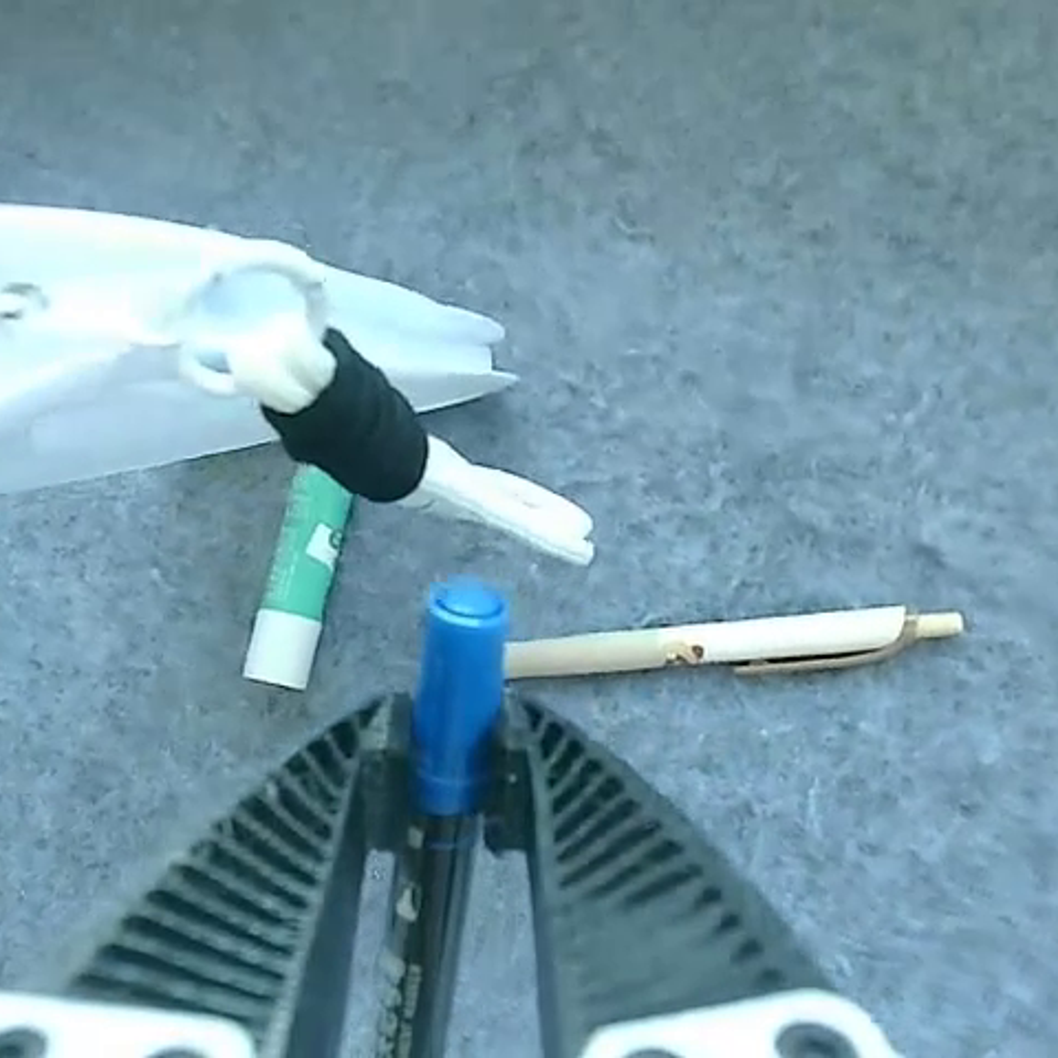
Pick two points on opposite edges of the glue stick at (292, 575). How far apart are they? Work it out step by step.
Real size ≈ 2.0 cm
Edge pixels: (269, 570), (331, 586)
Apparent size = √((331 - 269)² + (586 - 570)²) = 64 px
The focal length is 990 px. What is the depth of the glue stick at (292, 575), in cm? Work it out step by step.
Distance from the camera = focal length × real size / apparent size = 990 × 2.0 / 64 = 30.9 cm
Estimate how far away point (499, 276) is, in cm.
33.4
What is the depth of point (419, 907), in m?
0.125
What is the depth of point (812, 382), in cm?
29.0
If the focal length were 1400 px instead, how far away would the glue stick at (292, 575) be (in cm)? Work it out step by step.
Distance from the camera = focal length × real size / apparent size = 1400 × 2.0 / 64 = 43.8 cm
